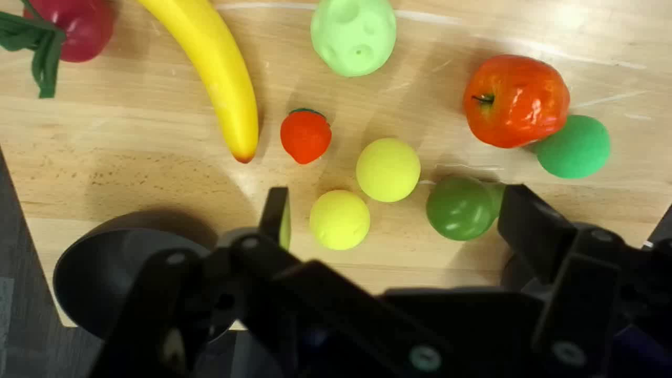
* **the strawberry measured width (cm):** 4
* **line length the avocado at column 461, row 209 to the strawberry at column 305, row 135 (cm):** 17
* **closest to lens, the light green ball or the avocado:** light green ball
